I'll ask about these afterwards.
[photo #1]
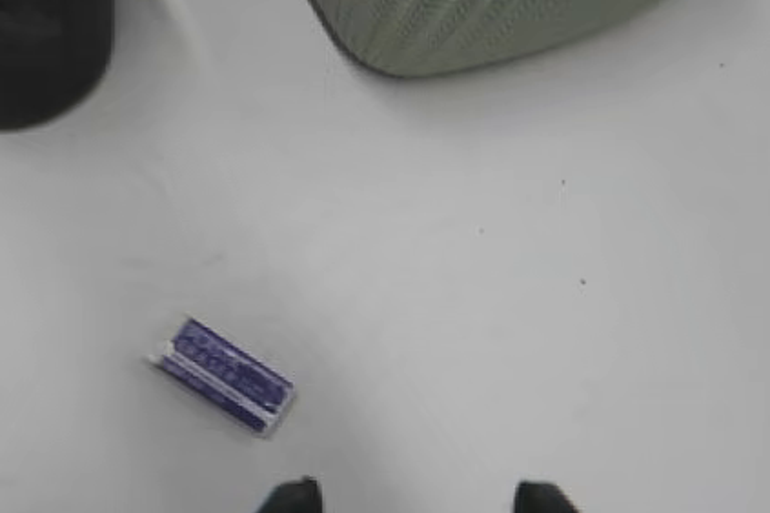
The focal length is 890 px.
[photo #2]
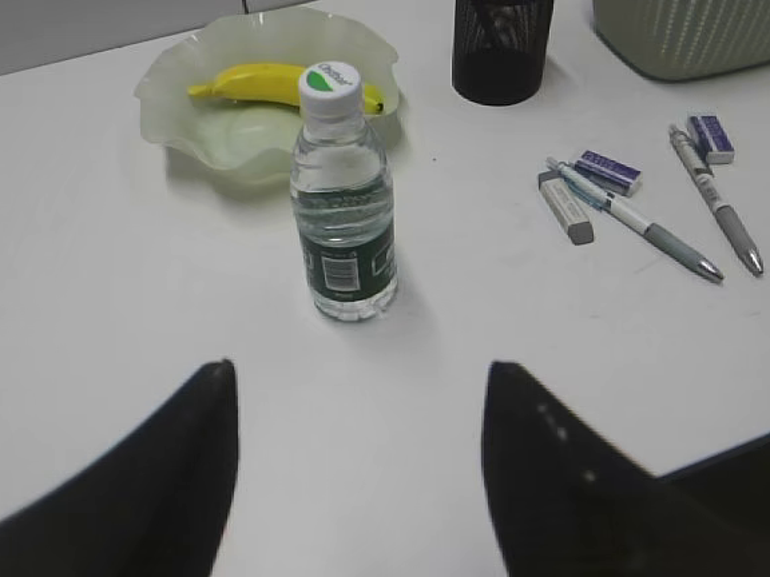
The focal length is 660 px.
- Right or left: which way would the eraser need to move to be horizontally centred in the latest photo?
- Left
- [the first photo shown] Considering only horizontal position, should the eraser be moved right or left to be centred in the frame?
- Right
